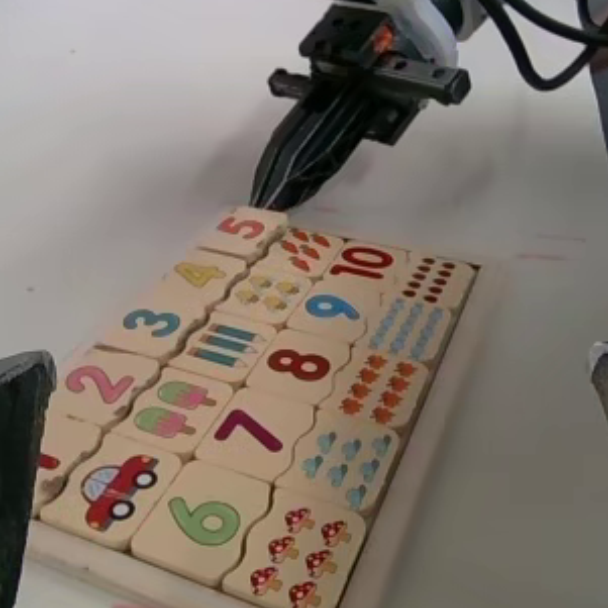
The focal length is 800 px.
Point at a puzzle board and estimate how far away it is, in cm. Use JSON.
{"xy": [243, 429], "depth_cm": 24.4}
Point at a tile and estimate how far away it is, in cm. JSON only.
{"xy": [194, 534], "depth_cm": 21.0}
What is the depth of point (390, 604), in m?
0.20
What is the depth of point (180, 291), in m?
0.31
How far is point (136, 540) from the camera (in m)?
0.21
